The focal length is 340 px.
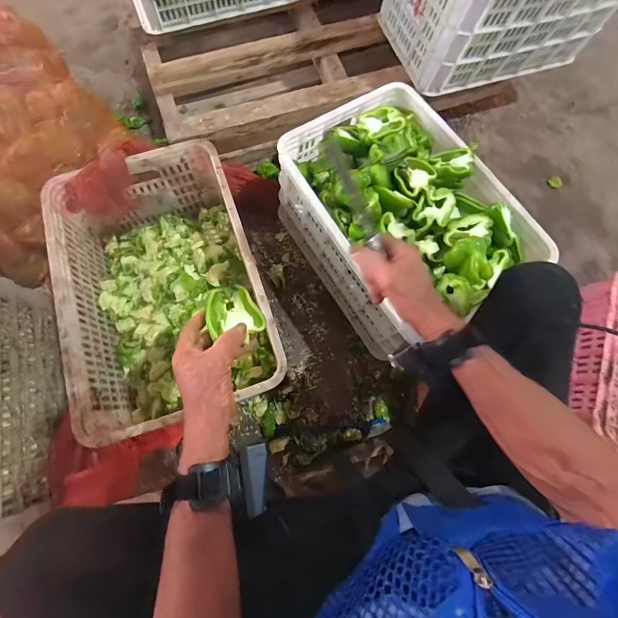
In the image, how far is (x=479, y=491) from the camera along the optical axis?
16.88 inches

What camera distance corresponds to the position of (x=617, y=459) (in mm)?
333

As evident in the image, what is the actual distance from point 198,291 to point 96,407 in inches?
11.33

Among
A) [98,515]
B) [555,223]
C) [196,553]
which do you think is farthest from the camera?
[555,223]

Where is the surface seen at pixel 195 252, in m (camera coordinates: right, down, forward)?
(-0.261, -0.133, 0.755)

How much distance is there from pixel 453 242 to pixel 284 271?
411 millimetres

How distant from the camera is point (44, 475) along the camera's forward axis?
2.174 feet

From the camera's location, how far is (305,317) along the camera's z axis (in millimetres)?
894

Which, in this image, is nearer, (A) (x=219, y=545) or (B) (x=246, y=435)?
(A) (x=219, y=545)

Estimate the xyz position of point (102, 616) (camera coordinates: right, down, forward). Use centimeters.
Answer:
(-19.8, 29.0, 33.8)

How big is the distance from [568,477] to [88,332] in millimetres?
719

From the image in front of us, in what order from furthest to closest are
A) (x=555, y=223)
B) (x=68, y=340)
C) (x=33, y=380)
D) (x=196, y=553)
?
1. (x=555, y=223)
2. (x=33, y=380)
3. (x=68, y=340)
4. (x=196, y=553)

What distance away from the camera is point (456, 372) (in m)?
0.421

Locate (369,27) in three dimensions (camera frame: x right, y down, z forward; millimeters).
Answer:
(172, -815, 941)

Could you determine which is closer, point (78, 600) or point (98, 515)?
point (78, 600)

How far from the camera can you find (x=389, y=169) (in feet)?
2.234

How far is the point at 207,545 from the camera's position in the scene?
334 millimetres

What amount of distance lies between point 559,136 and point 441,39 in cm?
57.8

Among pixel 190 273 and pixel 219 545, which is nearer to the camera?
pixel 219 545

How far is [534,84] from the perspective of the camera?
1.198 metres

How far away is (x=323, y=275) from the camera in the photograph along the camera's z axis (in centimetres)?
91.2

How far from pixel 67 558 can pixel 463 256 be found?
68.5 centimetres

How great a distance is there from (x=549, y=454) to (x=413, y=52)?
3.175ft
